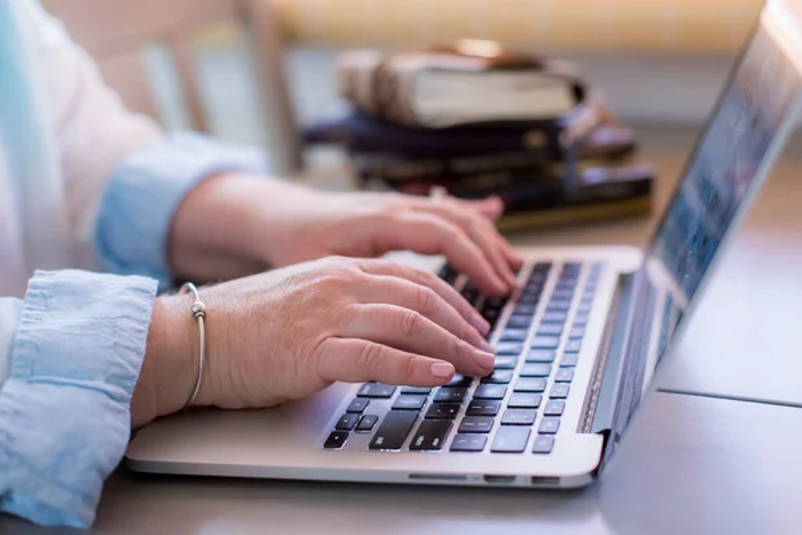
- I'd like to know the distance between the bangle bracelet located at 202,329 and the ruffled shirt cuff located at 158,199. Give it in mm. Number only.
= 273
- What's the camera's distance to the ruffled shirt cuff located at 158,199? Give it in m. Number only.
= 1.08
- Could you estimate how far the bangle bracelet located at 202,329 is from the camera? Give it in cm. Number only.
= 82
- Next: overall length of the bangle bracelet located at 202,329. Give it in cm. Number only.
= 6
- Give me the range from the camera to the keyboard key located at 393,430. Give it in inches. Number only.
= 31
